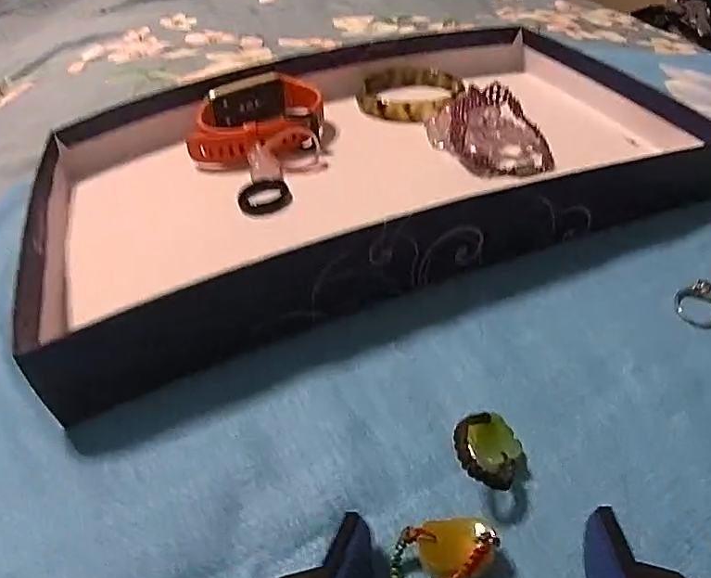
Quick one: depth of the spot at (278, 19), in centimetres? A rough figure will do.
Around 89cm

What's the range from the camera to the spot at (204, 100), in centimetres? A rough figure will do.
Around 30cm

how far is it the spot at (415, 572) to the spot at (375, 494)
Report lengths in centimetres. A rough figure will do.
Around 2cm

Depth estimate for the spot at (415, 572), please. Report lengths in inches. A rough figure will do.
Around 5in

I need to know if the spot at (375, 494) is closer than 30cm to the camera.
Yes

